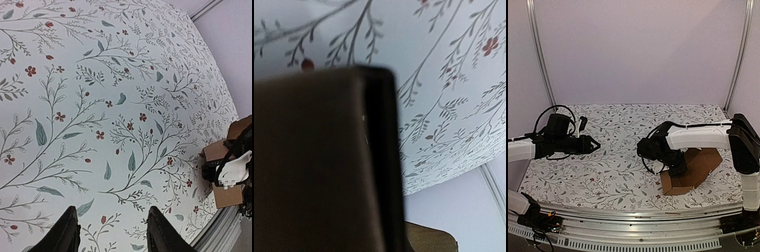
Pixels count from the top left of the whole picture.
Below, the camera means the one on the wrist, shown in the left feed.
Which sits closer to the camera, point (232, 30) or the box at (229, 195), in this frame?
the box at (229, 195)
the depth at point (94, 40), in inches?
11.9 in
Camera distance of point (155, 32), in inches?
17.3 in
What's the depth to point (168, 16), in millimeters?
540 mm
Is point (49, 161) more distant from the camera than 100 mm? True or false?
true
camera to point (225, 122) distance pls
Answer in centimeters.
53.7 cm
